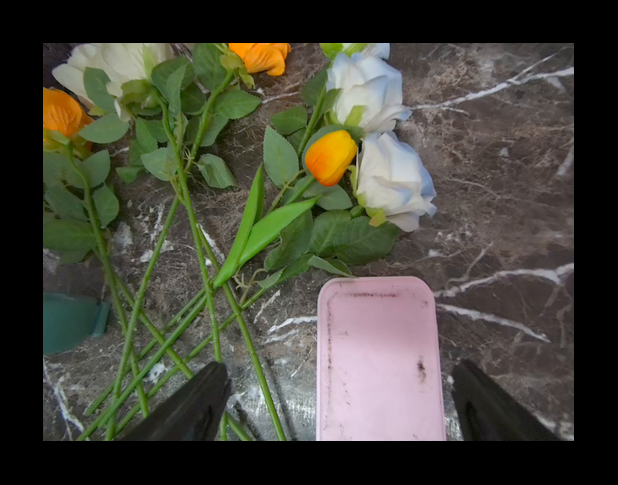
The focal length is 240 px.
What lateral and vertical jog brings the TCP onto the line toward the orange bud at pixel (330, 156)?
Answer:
0.6 cm to the left; 6.0 cm up.
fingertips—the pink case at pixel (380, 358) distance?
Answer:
9.2 cm.
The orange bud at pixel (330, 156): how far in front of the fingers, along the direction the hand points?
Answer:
14.0 cm.
